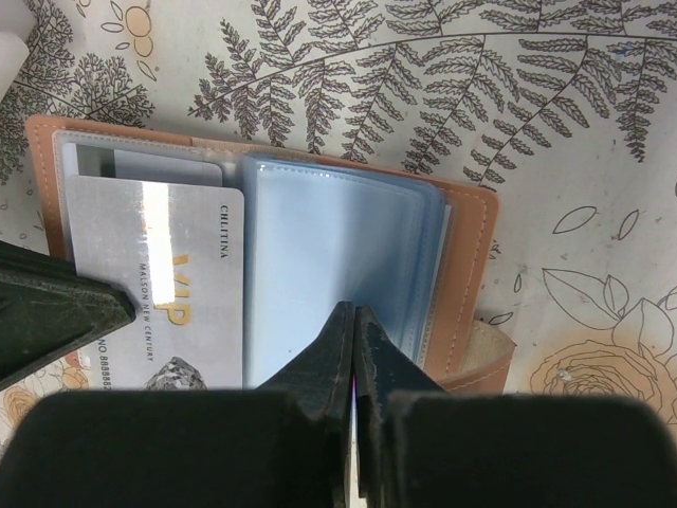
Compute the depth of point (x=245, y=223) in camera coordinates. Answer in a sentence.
The camera is separated from point (x=245, y=223) by 15.1 centimetres.
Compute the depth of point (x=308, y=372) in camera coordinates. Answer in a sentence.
The camera is separated from point (x=308, y=372) by 8.9 centimetres.
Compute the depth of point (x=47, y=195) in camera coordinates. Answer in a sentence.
The camera is separated from point (x=47, y=195) by 16.4 centimetres.
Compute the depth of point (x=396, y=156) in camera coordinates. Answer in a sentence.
The camera is separated from point (x=396, y=156) by 13.9 centimetres.
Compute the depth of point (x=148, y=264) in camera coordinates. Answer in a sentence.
The camera is separated from point (x=148, y=264) by 15.3 centimetres.
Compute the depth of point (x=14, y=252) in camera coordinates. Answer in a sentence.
The camera is separated from point (x=14, y=252) by 15.4 centimetres.
